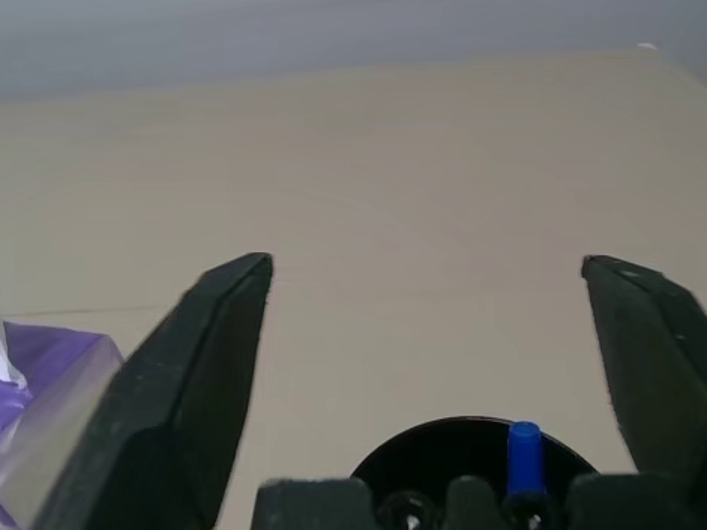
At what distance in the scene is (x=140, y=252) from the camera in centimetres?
55.7

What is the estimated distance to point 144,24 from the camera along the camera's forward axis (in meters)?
1.334

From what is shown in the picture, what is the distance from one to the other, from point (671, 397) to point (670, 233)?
46.7 centimetres

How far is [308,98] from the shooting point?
890mm

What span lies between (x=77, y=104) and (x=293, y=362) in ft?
2.696

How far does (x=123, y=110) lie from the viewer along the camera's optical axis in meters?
0.956

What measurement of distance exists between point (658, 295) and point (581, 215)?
466 millimetres

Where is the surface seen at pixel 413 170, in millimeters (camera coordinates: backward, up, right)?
(-644, 104, 65)

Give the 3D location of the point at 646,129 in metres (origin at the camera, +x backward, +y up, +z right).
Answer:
(-0.677, 0.158, 0.342)

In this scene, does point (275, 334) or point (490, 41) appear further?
point (490, 41)

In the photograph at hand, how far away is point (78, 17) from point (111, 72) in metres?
0.138

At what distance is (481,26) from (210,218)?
956 millimetres

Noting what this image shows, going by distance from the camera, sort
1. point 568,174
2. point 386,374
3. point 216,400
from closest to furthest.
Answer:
1. point 216,400
2. point 386,374
3. point 568,174

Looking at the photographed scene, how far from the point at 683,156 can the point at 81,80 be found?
1.331 m

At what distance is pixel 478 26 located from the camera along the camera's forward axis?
130.0 centimetres

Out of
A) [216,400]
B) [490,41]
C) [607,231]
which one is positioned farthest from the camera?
[490,41]

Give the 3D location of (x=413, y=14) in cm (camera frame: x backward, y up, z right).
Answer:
(-129.3, 56.1, 13.4)

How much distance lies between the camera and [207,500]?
0.098 metres

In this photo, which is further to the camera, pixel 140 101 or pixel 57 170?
pixel 140 101

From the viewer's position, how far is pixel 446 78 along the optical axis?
35.80 inches

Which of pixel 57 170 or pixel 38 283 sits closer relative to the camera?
pixel 38 283

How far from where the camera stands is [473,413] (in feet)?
1.176

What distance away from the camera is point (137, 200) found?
25.81 inches
